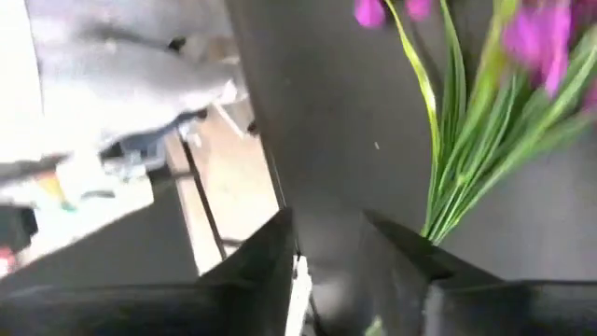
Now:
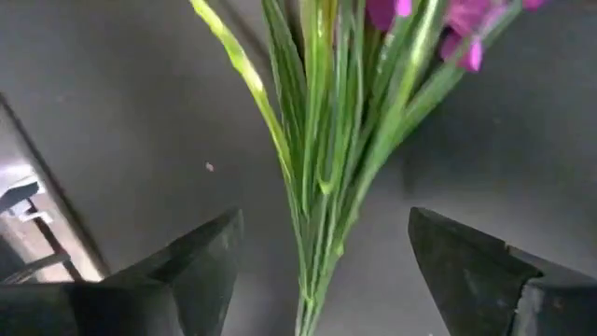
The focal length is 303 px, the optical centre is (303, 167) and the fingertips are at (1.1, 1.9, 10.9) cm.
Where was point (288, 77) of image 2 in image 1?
[453, 103]
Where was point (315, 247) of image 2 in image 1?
[439, 216]
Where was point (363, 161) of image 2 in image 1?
[491, 169]
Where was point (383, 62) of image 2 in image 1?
[529, 111]
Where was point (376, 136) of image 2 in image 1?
[507, 154]
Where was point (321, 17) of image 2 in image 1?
[489, 81]
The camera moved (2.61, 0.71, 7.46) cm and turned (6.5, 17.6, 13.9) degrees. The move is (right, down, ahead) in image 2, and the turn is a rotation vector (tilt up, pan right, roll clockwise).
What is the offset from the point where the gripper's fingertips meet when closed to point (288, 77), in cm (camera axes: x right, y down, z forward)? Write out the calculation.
In image 1: (453, 103)
Lens distortion: small
Without the rotation = (453, 103) rotated by (-6.5, -17.6, -13.9) degrees = (335, 122)
Parallax in x = 335 - 288 = 47 px
Pixels from centre = 335 - 303 = 32 px
Depth = (focal length · move right - pixels from centre · move ahead) / parallax = (303 · 2.61 - 32 · 7.46) / 47 = (790.83 - 238.72) / 47 = 552.11 / 47 = 11.7 cm
Right of the camera = (x - centre x) · depth / focal length = (288 - 303) · 11.7 / 303 = -0.6 cm
Down from the camera = (y - centre y) · depth / focal length = (77 - 167) · 11.7 / 303 = -3.5 cm
From the fingertips = (right, down, depth) - fingertips = (-0.6, -3.5, 11.7) - (1.1, 1.9, 10.9) = (-1.7, -5.4, 0.8) cm
Between the fingers? no
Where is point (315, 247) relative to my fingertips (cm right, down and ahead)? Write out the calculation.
In image 1: (439, 216)
Lens distortion: small
Without the rotation = (439, 216) rotated by (-6.5, -17.6, -13.9) degrees = (351, 225)
Parallax in x = 351 - 315 = 36 px
Pixels from centre = 351 - 303 = 48 px
Depth = (focal length · move right - pixels from centre · move ahead) / parallax = (303 · 2.61 - 48 · 7.46) / 36 = (790.83 - 358.08) / 36 = 432.75 / 36 = 12.0 cm
Right of the camera = (x - centre x) · depth / focal length = (315 - 303) · 12.0 / 303 = 0.5 cm
Down from the camera = (y - centre y) · depth / focal length = (247 - 167) · 12.0 / 303 = 3.2 cm
From the fingertips = (right, down, depth) - fingertips = (0.5, 3.2, 12.0) - (1.1, 1.9, 10.9) = (-0.6, 1.3, 1.1) cm
Between the fingers? maybe
